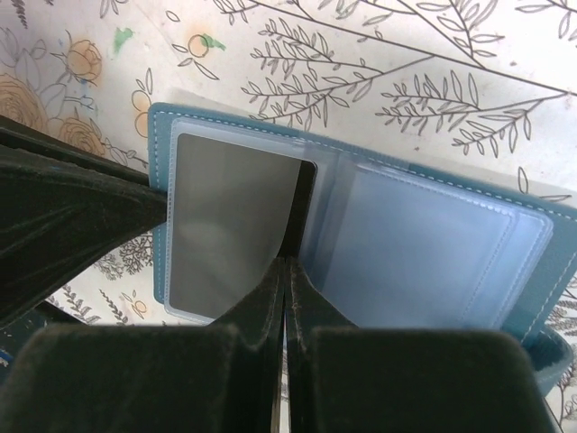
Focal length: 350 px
From this vantage point, how far off is the point at <392, 184>? [inches] Roughly is fine. Say it as you would aloud.
Five inches
Distance, the point at <484, 94> to the point at <457, 304>? [inches] Roughly is fine. Say it as you would aloud.
Three inches
From this vantage point, how far off is the point at <457, 304>? [inches] Roughly is fine. Say it as you would aloud.
Five inches
How far away from the viewer does the point at <353, 127> sit? [inches] Roughly is fine. Say it as you would aloud.
Five inches
So is the point at <354, 173> further from the camera than 8 inches, would you say?
Nope
Find the distance between the point at <484, 94> and the camera. [inches] Roughly is fine. Say it as you would aloud.
Four inches
